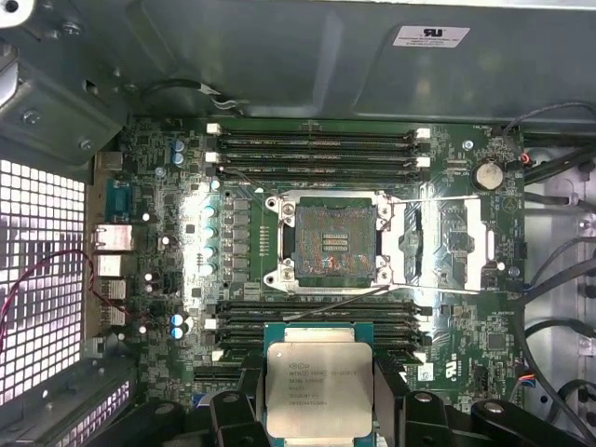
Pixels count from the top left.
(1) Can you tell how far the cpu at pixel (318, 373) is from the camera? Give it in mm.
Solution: Its depth is about 144 mm.
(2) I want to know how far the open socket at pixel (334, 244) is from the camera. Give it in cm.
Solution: Somewhere near 27.0 cm.
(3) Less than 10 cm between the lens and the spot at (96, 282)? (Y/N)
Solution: N.
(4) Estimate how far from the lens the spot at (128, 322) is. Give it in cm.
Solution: 25.7 cm or so.
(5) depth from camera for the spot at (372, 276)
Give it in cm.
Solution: 26.8 cm.
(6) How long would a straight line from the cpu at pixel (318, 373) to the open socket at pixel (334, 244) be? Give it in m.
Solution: Best guess: 0.135 m.
